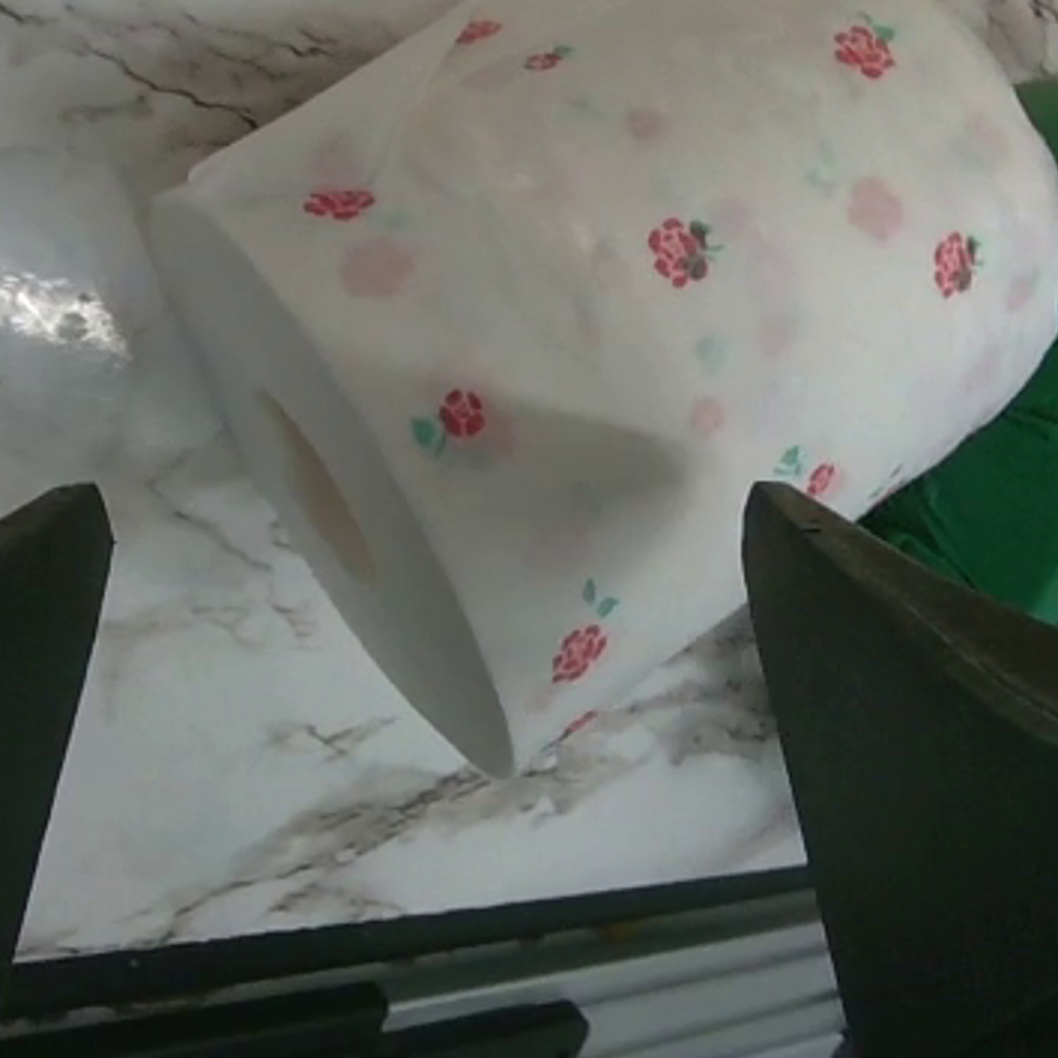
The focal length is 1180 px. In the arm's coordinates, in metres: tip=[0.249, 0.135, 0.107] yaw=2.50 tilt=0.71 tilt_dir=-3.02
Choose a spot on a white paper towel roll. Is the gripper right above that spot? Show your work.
White paper towel roll: pixel (691, 222)
Where the gripper would land: (417, 511)
Offset right in the picture ~ 0.044 m
Offset up in the picture ~ 0.031 m
Picture right, in the arm's axes = (cos(yaw), sin(yaw)) = (cos(2.50), sin(2.50)) = (-0.801, 0.598)
Picture up, in the arm's axes = (-sin(yaw), cos(yaw)) = (-0.598, -0.801)
Move = offset right * picture right + offset up * picture up = 0.044 * (-0.801, 0.598) + 0.031 * (-0.598, -0.801) = (-0.054, 0.001) m
Goal = tip + move = (0.249, 0.135) + (-0.054, 0.001) = (0.195, 0.136) m
Length of the move = sqrt((-0.054)**2 + 0.001**2) = 0.054 m
Lined up (within 0.02 m)? 0.054 >= 0.02, so no
